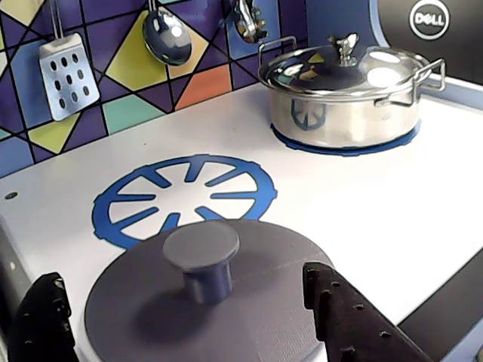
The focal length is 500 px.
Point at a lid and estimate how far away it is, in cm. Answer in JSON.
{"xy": [151, 317], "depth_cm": 17.9}
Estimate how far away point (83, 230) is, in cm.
24.4
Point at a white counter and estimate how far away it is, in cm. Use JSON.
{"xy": [362, 204], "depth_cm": 24.1}
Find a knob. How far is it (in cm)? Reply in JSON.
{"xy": [201, 256], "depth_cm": 17.2}
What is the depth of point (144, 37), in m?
0.340
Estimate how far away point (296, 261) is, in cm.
20.1
